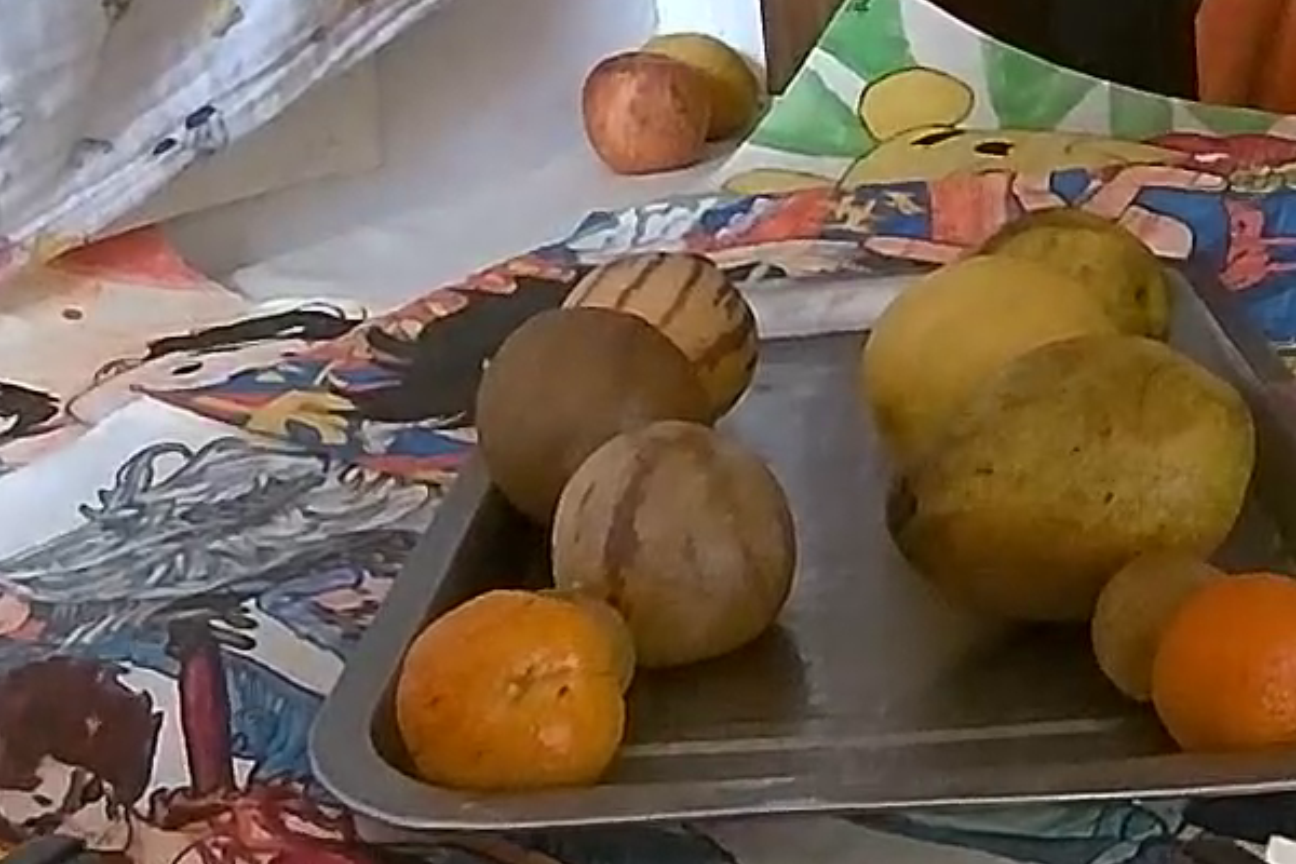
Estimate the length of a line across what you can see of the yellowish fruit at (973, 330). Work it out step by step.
Physical span ≈ 5.3 cm
Opposite edges: (867, 400), (1060, 274)
Span in pixels = sqrt((1060 - 867)^2 + (400 - 274)^2) = 230 px
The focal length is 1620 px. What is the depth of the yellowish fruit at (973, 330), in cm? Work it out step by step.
Distance from the camera = focal length * physical span / span in pixels = 1620 * 5.3 / 230 = 37.3 cm
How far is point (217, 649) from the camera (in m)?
0.318
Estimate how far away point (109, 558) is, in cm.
38.4
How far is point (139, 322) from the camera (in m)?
0.593
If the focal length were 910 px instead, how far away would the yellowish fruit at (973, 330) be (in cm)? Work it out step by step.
Distance from the camera = focal length * physical span / span in pixels = 910 * 5.3 / 230 = 21.0 cm
